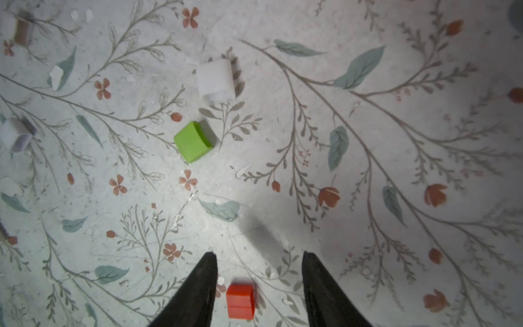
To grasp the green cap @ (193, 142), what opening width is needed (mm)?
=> 18 millimetres
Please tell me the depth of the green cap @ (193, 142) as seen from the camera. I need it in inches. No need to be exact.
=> 4 inches
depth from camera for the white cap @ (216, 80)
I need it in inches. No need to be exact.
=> 4 inches
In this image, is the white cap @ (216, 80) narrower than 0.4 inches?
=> No
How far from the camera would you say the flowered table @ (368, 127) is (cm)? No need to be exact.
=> 10 centimetres
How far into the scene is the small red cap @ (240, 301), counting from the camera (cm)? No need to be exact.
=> 12 centimetres
